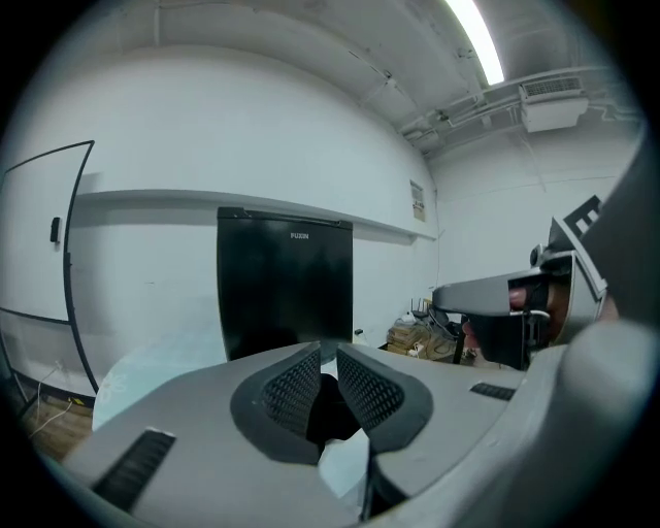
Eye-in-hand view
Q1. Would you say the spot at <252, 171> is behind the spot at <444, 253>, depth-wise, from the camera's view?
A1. Nope

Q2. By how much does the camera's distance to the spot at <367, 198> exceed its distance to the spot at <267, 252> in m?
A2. 0.913

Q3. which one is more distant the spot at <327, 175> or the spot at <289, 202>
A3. spot at <327, 175>

